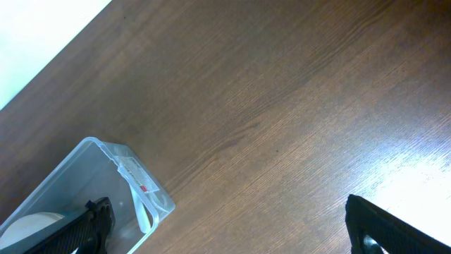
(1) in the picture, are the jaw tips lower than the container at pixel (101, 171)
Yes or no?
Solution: Yes.
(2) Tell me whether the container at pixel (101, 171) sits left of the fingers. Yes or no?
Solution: Yes
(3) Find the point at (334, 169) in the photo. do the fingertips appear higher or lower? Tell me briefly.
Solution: In the photo, the fingertips appear lower than the point at (334, 169).
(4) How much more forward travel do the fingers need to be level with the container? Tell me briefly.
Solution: Roughly 30.8 cm.
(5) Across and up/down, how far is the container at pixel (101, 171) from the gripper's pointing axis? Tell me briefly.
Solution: You'd move 25.1 cm left and 20.5 cm down.
